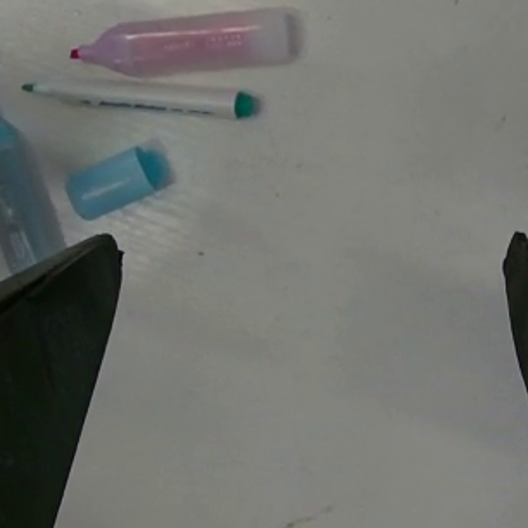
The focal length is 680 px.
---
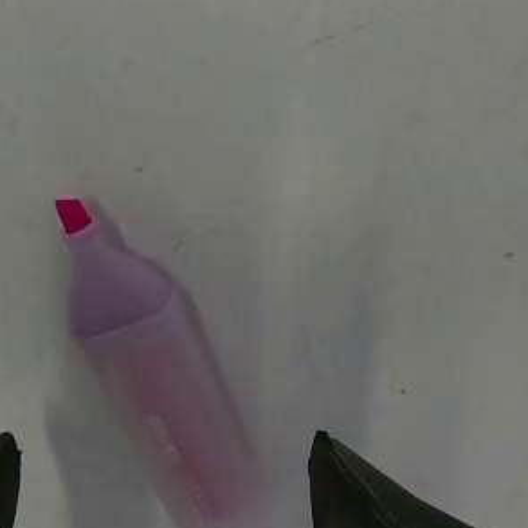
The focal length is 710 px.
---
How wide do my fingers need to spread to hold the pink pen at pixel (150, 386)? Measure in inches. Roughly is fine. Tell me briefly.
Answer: Maybe 1 inch.
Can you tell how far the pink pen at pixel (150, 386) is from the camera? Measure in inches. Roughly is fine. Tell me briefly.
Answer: That's 6 inches.
